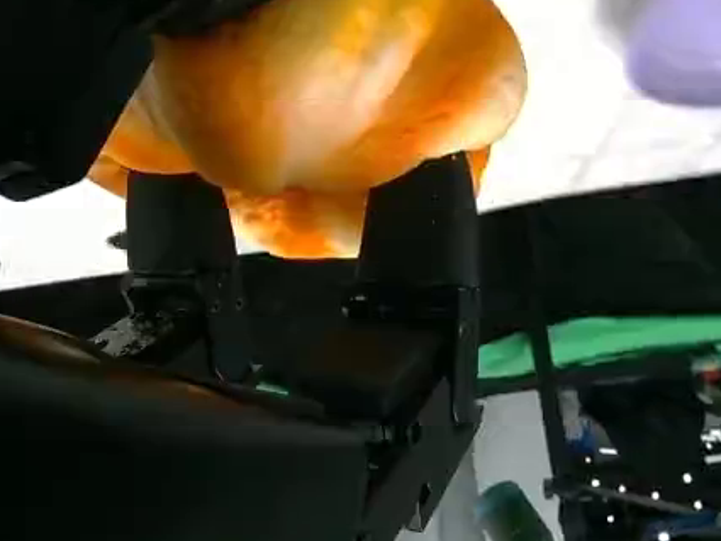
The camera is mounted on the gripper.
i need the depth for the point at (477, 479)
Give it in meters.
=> 1.67
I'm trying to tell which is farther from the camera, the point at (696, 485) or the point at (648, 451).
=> point at (696, 485)
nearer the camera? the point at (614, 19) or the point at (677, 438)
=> point at (614, 19)
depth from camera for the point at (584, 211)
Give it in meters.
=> 0.83
